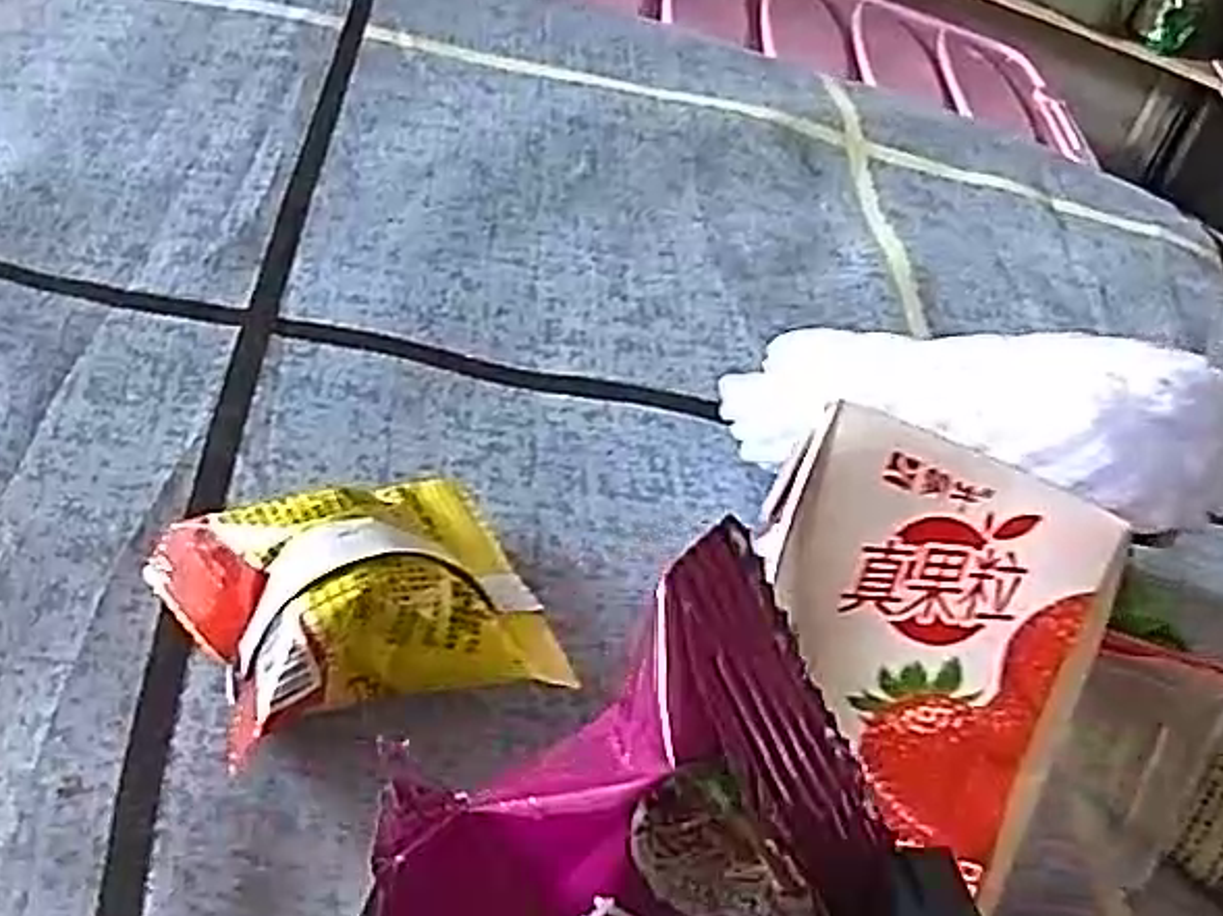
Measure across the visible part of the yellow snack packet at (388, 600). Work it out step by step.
Real size ≈ 5.7 cm
Edge pixels: (194, 643), (520, 572)
Size in the image = sqrt((520 - 194)^2 + (643 - 572)^2) = 334 px
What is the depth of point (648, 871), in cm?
9.9
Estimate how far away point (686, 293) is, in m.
0.319
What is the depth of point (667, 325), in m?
0.308
